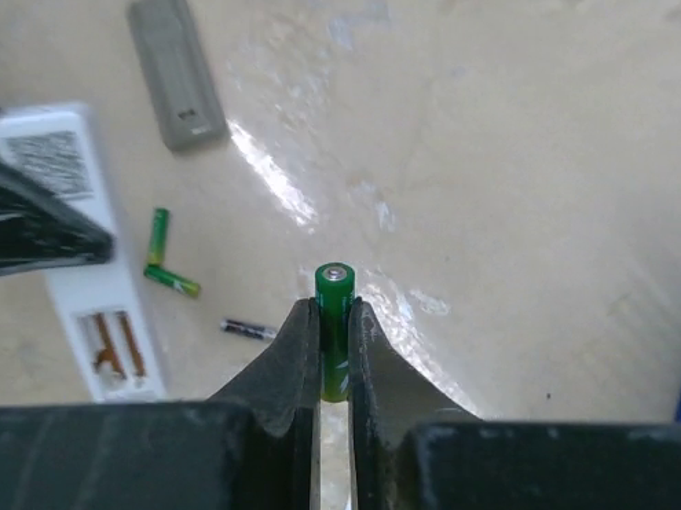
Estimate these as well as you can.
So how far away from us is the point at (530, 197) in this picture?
424 mm from the camera.
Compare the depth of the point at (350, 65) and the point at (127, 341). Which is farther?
The point at (350, 65) is the more distant one.
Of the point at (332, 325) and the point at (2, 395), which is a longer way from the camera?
The point at (2, 395) is farther.
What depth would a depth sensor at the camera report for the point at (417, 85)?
437 mm, roughly.
